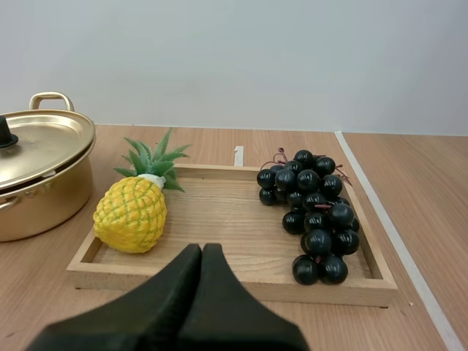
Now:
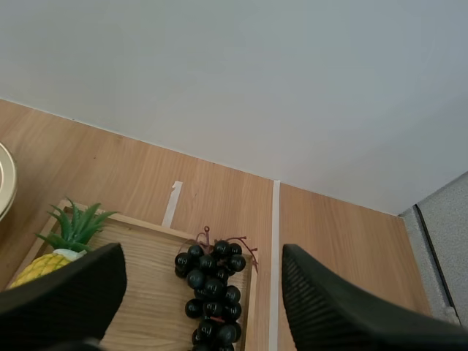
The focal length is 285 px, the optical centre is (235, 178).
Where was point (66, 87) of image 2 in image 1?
[124, 89]
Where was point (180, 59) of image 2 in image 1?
[216, 18]
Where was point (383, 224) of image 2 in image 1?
out of view
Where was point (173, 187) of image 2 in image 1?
[236, 150]
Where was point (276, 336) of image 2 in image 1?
[404, 247]
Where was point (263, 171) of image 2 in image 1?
[320, 124]
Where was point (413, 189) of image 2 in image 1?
out of view
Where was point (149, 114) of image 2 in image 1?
[198, 92]
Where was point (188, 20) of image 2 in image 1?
out of view
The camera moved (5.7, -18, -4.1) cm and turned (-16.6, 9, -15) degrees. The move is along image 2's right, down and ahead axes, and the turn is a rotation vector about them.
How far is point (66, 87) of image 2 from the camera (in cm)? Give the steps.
Same point in image 1: (124, 89)
Lens distortion: small
With the camera's turn undone = (124, 89) rotated by (16.6, -9, 15) degrees = (91, -67)
Shift in y = -67 - 87 = -154 px
Pixels from centre = -67 - 178 = -245 px
Depth = (focal length * move down - pixels from centre * move ahead) / shift = (285 * (-18) - (-245) * (-4.1)) / (-154) = (-5130 - 1004.5) / (-154) = -6134.5 / (-154) = 39.8 cm
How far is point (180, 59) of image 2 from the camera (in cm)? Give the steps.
Same point in image 1: (216, 18)
Lens distortion: small
With the camera's turn undone = (216, 18) rotated by (16.6, -9, 15) degrees = (227, -125)
Shift in y = -125 - 59 = -184 px
Pixels from centre = -125 - 178 = -303 px
Depth = (focal length * move down - pixels from centre * move ahead) / shift = (285 * (-18) - (-303) * (-4.1)) / (-184) = (-5130 - 1242.3) / (-184) = -6372.3 / (-184) = 34.6 cm
